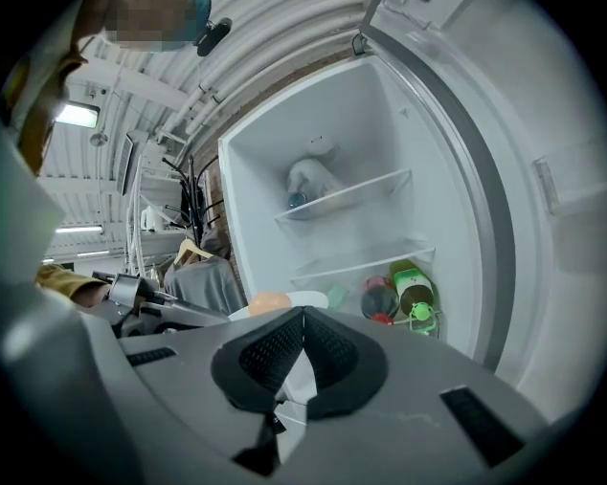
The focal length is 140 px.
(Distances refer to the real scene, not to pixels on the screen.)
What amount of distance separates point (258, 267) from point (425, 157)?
43.4 cm

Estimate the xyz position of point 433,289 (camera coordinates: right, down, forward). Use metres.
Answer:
(0.359, 0.132, 0.313)

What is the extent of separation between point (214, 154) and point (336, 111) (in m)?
1.43

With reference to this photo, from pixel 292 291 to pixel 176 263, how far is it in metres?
0.60

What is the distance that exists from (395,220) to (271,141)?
0.55 m

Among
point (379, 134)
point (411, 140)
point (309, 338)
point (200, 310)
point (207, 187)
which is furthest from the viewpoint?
point (207, 187)

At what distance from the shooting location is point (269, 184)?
0.47 meters

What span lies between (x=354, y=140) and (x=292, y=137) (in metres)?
0.22

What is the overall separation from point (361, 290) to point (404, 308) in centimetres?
33.8

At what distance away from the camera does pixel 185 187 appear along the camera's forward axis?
24.30 inches

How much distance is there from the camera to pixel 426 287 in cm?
27.9

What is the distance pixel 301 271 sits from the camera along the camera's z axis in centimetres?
53.0

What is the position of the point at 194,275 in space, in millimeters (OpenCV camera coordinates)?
(-484, 152, 552)

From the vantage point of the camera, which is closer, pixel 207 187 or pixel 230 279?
pixel 230 279

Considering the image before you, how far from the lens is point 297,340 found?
98 mm

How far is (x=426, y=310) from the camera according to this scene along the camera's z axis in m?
0.24

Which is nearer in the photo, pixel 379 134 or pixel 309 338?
pixel 309 338

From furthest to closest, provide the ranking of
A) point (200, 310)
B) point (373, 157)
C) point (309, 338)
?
point (373, 157), point (200, 310), point (309, 338)

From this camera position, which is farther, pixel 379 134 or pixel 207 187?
pixel 207 187

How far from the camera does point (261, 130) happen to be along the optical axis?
328 millimetres

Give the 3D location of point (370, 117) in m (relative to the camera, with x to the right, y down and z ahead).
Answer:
(0.198, -0.368, 0.320)

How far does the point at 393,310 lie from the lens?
12.05 inches

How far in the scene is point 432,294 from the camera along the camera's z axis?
27.1 centimetres
